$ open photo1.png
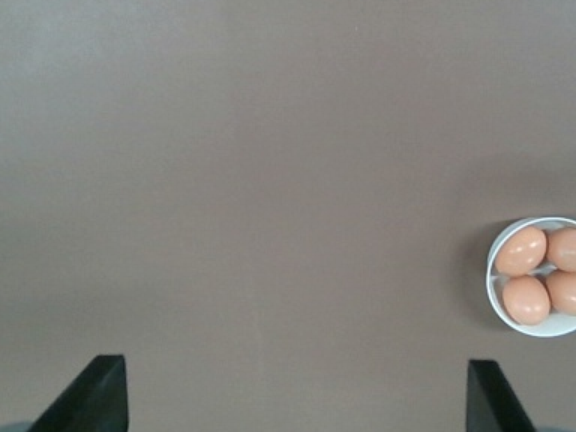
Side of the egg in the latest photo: right.
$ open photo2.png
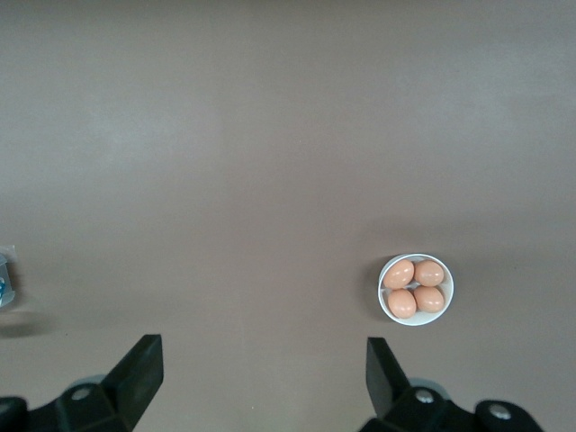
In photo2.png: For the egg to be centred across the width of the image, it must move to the left.
